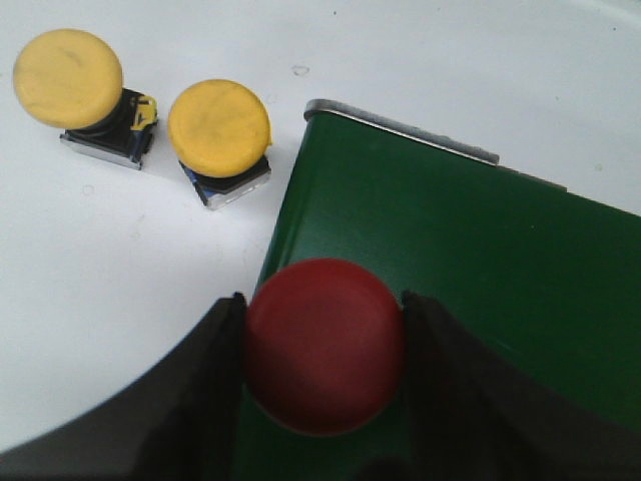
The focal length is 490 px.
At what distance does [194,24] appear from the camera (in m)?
0.269

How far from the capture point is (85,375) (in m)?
0.233

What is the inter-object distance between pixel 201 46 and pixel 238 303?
0.190 meters

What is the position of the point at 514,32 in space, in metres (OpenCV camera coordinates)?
(0.115, -0.111, 0.295)

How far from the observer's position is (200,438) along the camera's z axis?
0.275ft

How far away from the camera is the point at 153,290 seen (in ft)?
0.800

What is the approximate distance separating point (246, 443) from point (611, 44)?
304 millimetres

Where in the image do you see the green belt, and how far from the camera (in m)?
(471, 261), 0.197 m

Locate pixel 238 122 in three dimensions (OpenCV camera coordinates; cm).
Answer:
(-3.1, -3.6, 18.6)

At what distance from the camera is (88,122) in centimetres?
18.4

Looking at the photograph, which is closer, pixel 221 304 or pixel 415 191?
pixel 221 304

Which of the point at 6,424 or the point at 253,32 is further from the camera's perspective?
the point at 253,32

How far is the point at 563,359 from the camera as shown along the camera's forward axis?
0.642 ft

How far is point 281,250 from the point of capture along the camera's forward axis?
18.9cm

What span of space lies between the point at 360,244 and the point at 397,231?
1.6cm

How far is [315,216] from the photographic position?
0.625 ft

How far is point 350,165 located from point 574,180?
0.162 metres

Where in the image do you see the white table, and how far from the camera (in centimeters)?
(121, 282), 24.2 centimeters

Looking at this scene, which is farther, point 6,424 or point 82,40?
point 6,424
